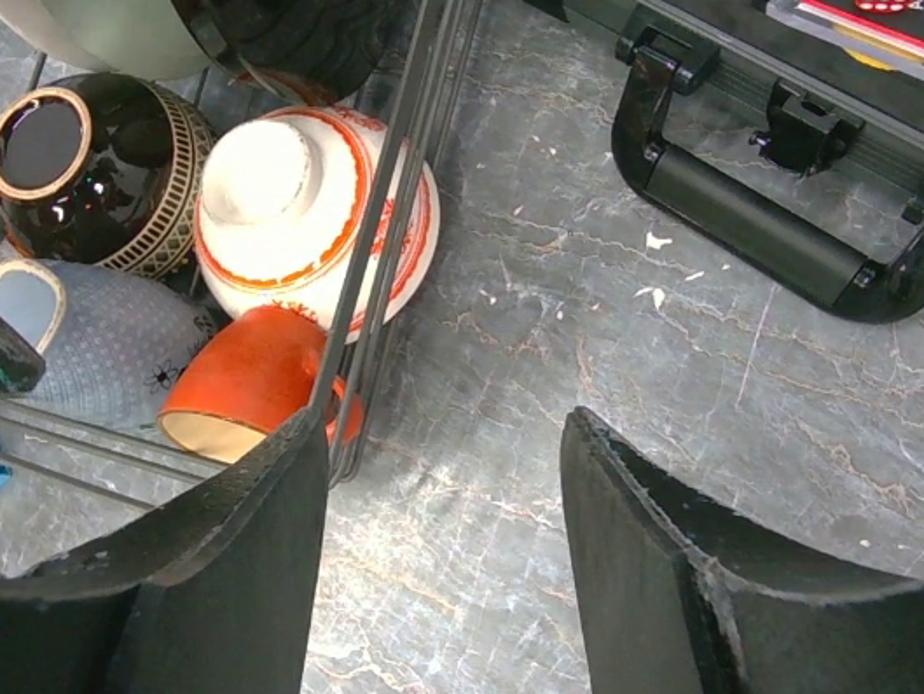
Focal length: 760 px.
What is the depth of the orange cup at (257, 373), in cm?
29.0
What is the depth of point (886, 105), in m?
0.26
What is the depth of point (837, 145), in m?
0.27
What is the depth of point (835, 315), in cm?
29.5
